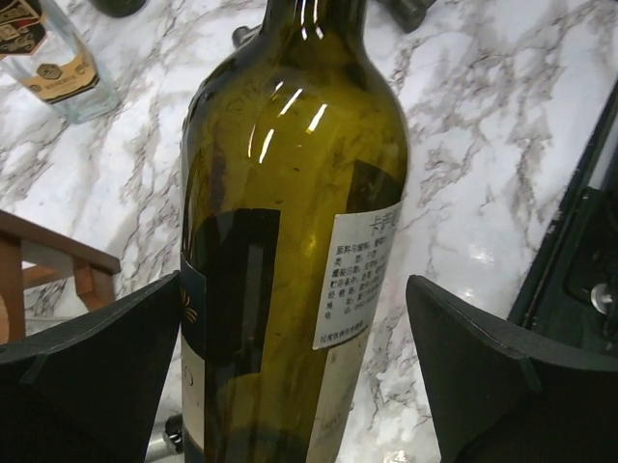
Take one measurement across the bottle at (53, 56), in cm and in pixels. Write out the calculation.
Actual size ≈ 6.8 cm
Edge pixels: (19, 81), (79, 37)
Size in the image = sqrt((79 - 19)^2 + (81 - 37)^2) = 74 px
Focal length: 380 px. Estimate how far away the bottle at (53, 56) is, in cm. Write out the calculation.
Depth = focal length * actual size / size in the image = 380 * 6.8 / 74 = 34.9 cm
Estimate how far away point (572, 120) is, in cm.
38.7
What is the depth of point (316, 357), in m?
0.124
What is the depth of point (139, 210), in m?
0.382
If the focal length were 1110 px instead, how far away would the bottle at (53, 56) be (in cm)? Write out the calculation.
Depth = focal length * actual size / size in the image = 1110 * 6.8 / 74 = 102.0 cm
